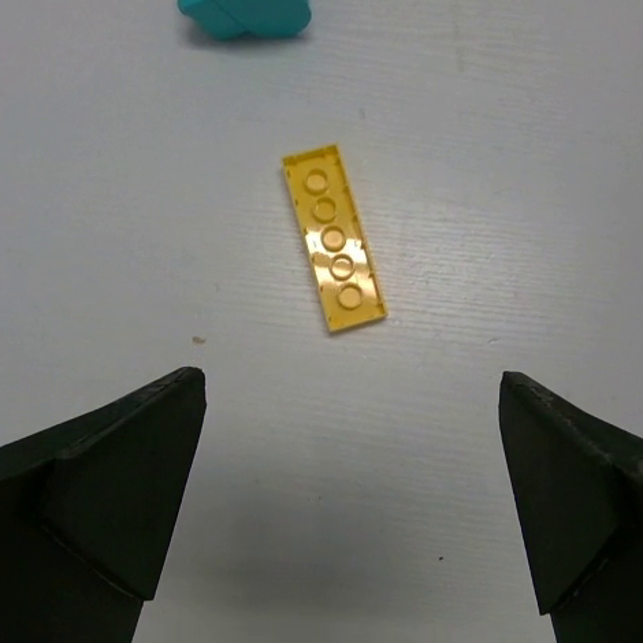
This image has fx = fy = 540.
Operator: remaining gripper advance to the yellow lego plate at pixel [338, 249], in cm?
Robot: about 12.5 centimeters
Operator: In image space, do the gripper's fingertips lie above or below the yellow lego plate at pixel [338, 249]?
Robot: below
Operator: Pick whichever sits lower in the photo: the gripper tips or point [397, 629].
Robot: point [397, 629]
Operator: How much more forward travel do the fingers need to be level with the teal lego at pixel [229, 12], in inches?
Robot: about 8.5 inches
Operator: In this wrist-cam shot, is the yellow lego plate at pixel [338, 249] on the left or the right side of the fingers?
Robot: left
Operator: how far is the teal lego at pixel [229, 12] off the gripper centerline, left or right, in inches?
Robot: left: 2.7 inches
